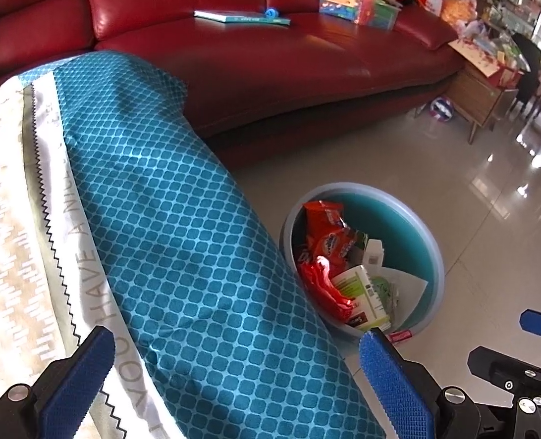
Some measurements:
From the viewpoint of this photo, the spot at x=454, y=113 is 1664 millimeters away.
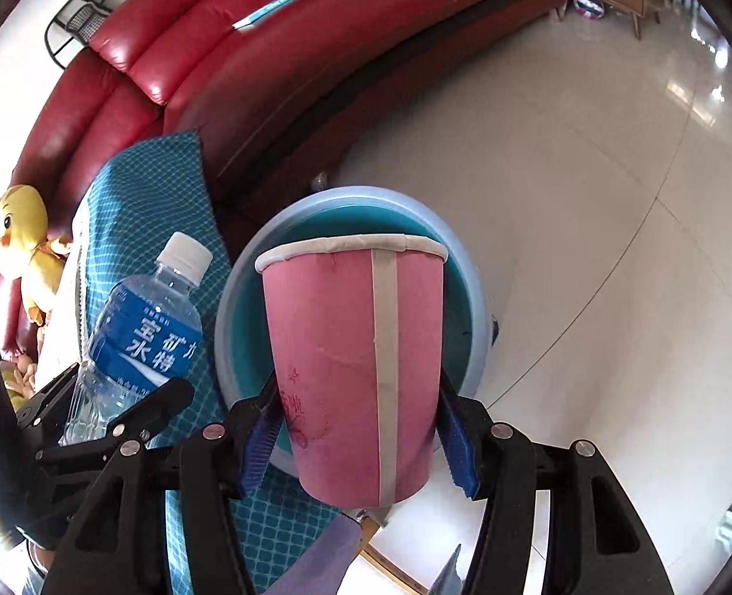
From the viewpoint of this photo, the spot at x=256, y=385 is 259 millimeters away.
